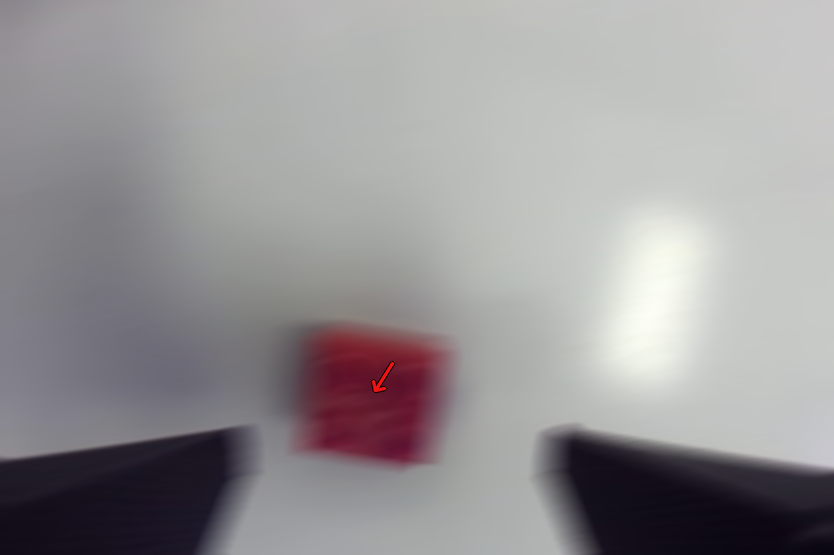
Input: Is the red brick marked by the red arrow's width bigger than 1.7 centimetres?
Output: Yes.
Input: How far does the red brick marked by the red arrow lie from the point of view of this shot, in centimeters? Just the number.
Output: 12.6
